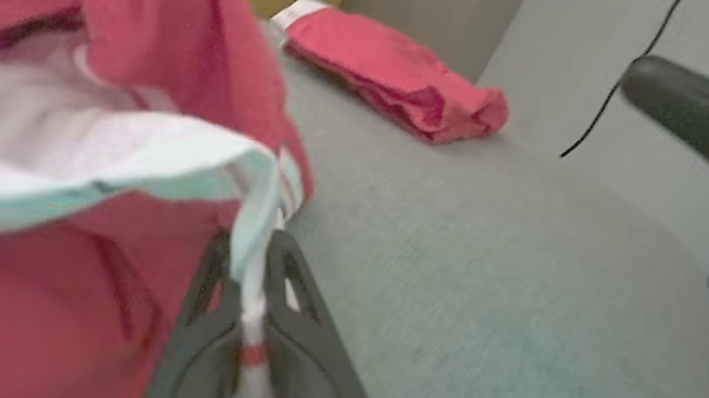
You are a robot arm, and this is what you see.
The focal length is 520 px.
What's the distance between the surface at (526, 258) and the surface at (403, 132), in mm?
Roughly 129 mm in a straight line.

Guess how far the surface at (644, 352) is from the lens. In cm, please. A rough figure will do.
30 cm or so.

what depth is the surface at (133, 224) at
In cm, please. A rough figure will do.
Roughly 12 cm from the viewpoint.

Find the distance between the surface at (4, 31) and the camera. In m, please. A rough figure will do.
It's roughly 0.11 m from the lens.

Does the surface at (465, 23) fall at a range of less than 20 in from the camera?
No.

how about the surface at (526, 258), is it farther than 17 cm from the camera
Yes.

